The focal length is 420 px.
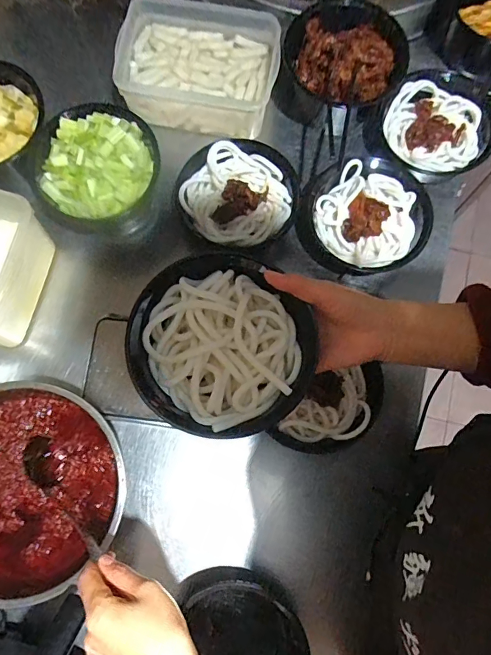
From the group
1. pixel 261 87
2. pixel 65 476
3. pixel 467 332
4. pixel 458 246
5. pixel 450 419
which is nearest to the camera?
pixel 467 332

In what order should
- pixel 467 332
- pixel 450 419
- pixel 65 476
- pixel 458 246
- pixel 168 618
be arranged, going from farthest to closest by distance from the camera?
pixel 458 246
pixel 450 419
pixel 65 476
pixel 467 332
pixel 168 618

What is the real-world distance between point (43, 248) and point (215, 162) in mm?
268

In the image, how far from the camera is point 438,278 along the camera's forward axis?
0.656 m

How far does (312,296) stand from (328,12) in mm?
512

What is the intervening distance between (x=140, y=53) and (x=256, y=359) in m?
0.552

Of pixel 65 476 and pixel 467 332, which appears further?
pixel 65 476

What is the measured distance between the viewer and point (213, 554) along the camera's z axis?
1.732ft

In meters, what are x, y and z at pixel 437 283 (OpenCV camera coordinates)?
(0.291, -0.064, 0.658)

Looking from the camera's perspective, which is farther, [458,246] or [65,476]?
[458,246]

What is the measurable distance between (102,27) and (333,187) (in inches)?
23.10

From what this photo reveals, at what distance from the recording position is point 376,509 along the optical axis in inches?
21.67

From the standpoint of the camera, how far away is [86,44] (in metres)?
0.851

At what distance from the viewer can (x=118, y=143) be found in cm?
57.7

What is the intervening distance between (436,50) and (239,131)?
42.9 cm

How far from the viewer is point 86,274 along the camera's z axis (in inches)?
24.50

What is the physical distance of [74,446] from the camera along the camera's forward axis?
1.668 feet

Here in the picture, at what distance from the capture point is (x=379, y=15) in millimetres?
641

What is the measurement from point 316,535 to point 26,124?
2.219ft

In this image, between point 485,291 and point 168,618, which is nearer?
point 168,618

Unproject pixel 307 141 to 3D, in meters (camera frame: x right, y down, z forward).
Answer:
(0.098, -0.292, 0.705)

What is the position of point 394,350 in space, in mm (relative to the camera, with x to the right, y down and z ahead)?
(141, 23, 406)

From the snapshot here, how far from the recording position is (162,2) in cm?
66.3
